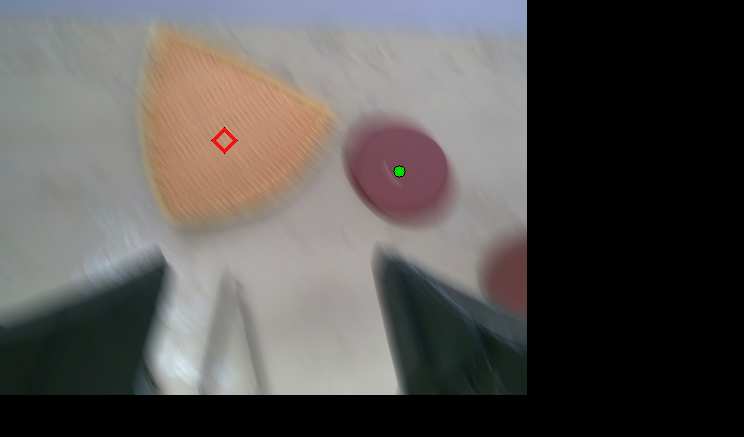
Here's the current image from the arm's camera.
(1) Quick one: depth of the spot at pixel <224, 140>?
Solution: The scene depth at the spot at pixel <224, 140> is 43 centimetres.
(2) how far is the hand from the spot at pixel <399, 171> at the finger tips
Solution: Distance from the claw tips to the spot at pixel <399, 171> is estimated at 34 centimetres.
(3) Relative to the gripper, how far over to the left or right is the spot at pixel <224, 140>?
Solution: The TCP must translate sideways to align with the spot at pixel <224, 140>, by 8 centimetres left.
